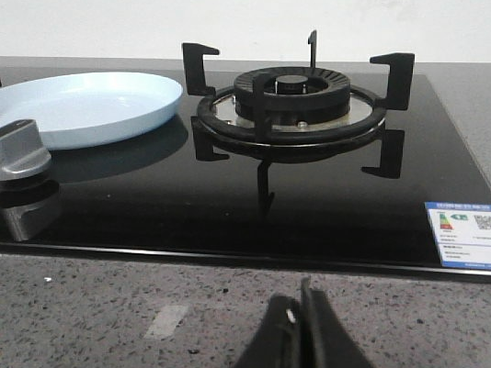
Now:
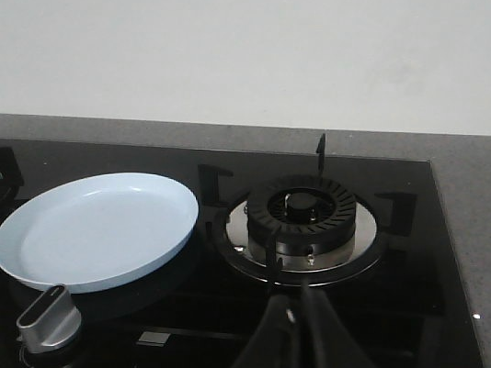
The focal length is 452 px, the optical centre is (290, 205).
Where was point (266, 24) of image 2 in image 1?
out of view
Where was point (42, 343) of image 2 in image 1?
[4, 168]
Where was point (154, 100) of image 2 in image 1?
[141, 36]
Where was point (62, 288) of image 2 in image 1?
[28, 121]
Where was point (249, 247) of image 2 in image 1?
[237, 121]
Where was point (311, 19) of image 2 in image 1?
out of view
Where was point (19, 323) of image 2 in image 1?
out of view
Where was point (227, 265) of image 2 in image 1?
[213, 135]
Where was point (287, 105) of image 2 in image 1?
[278, 37]
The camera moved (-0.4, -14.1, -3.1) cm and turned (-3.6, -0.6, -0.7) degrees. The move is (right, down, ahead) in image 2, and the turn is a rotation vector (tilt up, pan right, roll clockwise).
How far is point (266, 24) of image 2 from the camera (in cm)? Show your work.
Same point in image 1: out of view, so can't triangulate
Depth by eye ≈ 63.0 cm
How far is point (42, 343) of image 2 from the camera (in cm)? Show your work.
Same point in image 1: (4, 168)
Lens distortion: small
Corrected for the turn = (4, 168) rotated by (3.6, 0.6, 0.7) degrees = (9, 136)
Parallax in y = 136 − 343 = -207 px
Pixels from centre = 136 − 205 = -69 px
Depth = (focal length × move down − pixels from centre × move ahead) ÷ parallax = (452 × (-14.1) − (-69) × (-3.1)) ÷ (-207) = (-6373.2 − 213.9) ÷ (-207) = -6587.1 ÷ (-207) = 31.8 cm
